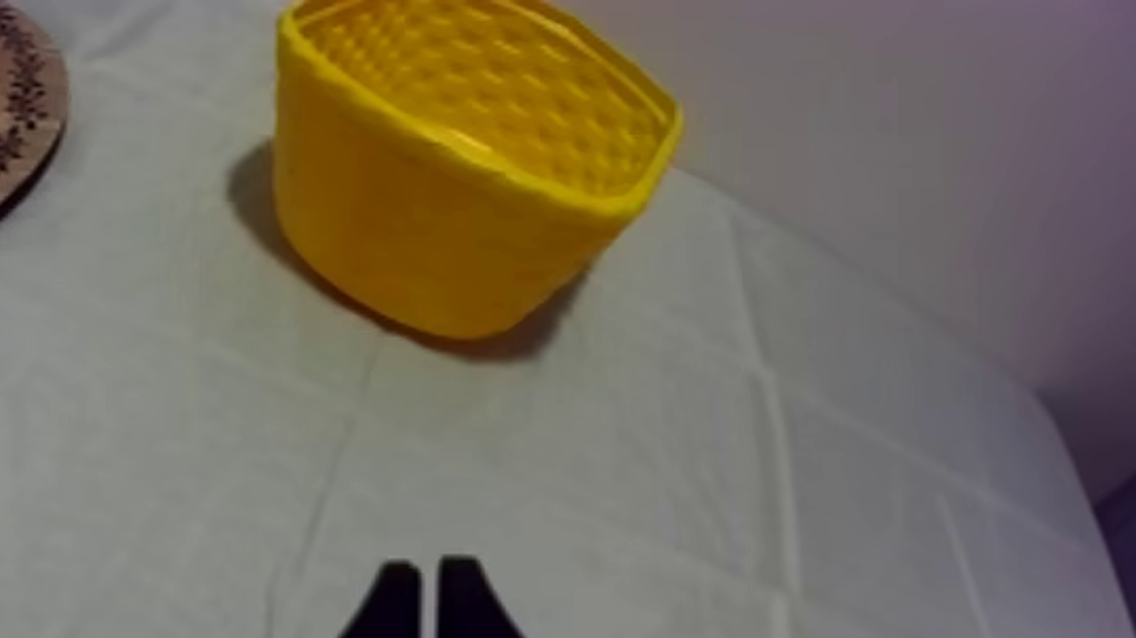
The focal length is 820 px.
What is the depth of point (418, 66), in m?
0.46
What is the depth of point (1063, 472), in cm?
55.9
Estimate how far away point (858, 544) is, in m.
0.39
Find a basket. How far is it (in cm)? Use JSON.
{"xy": [458, 167], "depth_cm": 29.3}
